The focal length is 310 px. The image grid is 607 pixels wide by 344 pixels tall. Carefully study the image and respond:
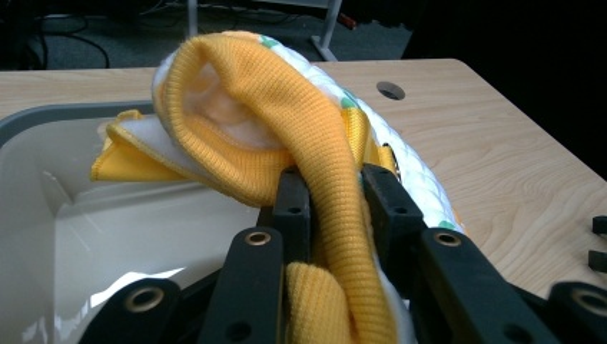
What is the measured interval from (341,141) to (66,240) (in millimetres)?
251

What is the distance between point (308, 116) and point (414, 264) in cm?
5.1

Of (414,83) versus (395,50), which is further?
(395,50)

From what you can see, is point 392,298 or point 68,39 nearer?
point 392,298

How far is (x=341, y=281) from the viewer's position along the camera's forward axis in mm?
79

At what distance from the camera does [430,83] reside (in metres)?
0.546

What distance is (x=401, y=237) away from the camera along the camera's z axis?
0.076 m

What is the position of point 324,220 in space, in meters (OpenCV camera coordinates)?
(0.006, 0.013, 0.088)

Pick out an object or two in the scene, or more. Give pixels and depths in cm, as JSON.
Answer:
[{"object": "pale tub", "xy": [43, 215], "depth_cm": 22.9}]

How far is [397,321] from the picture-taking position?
0.241 ft

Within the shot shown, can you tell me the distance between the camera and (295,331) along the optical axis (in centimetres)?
6.4

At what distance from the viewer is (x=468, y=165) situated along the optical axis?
0.423m

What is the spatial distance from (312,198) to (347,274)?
0.024 m

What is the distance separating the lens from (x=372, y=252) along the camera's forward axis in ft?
0.272

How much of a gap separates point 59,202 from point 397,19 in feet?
8.532

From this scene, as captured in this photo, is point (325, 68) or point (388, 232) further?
point (325, 68)

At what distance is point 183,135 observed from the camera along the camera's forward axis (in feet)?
0.323

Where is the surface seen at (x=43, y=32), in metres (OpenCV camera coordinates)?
(-1.174, -0.632, 1.393)
